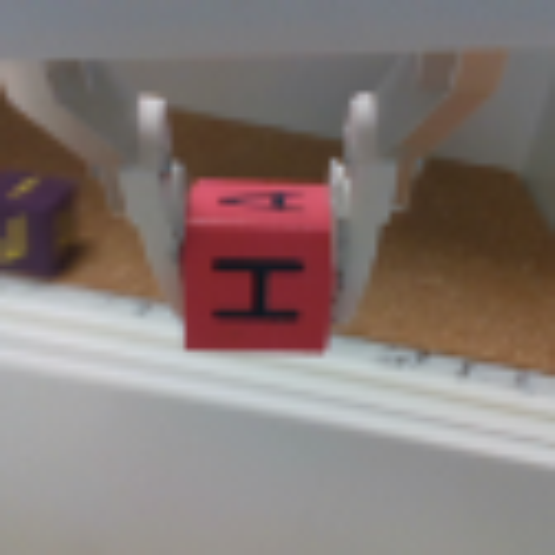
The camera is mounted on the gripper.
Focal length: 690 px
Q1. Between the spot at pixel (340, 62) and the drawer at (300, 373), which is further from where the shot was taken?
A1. The spot at pixel (340, 62).

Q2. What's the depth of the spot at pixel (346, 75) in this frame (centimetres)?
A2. 54.4 centimetres.

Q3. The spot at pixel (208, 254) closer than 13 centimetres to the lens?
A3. No.

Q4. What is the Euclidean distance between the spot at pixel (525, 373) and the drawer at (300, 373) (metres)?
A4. 0.104 metres.

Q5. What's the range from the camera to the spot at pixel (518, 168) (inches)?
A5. 22.3 inches.

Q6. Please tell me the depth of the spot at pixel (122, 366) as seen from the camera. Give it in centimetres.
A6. 27.0 centimetres.

